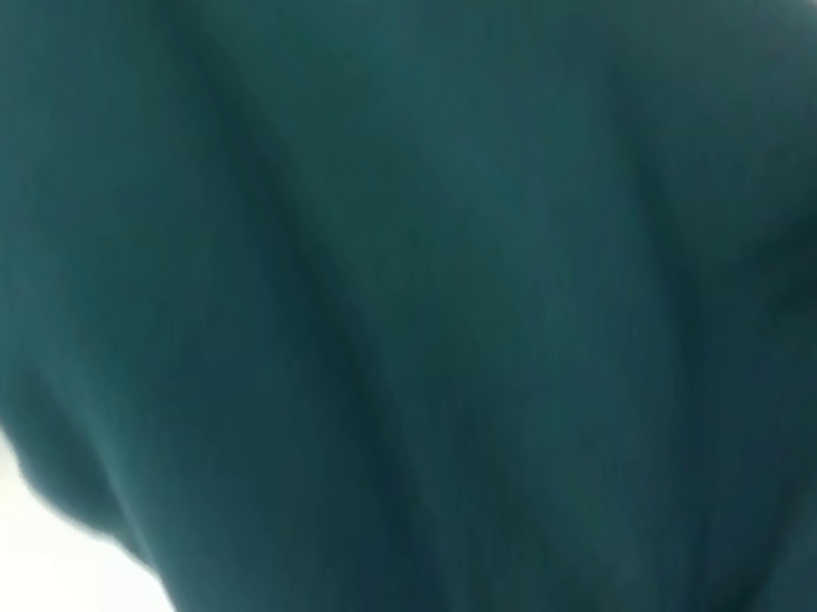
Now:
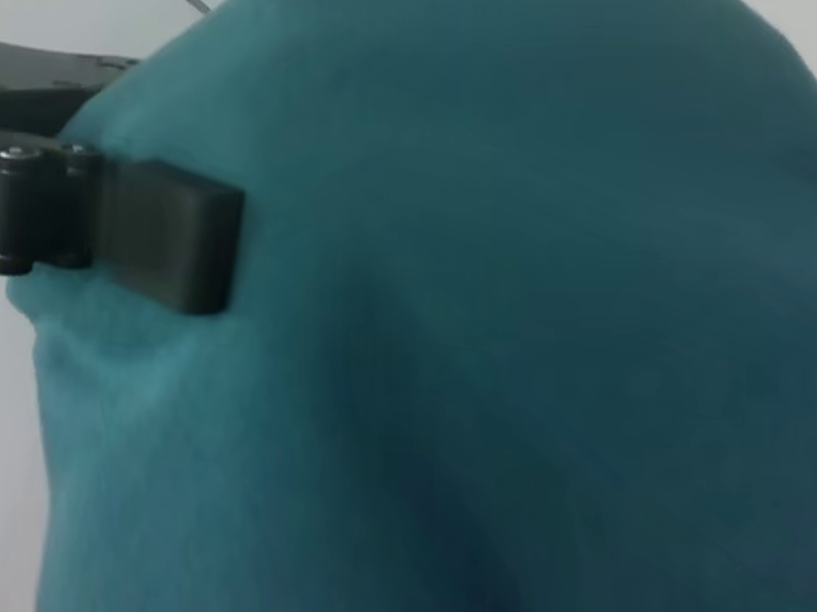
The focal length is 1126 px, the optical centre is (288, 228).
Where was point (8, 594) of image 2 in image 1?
out of view
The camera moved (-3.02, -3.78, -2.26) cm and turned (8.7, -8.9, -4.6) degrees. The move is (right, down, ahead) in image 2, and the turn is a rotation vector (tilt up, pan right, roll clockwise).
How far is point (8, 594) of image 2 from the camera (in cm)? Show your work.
In image 1: out of view, so can't triangulate
Depth by eye ≈ 69.9 cm
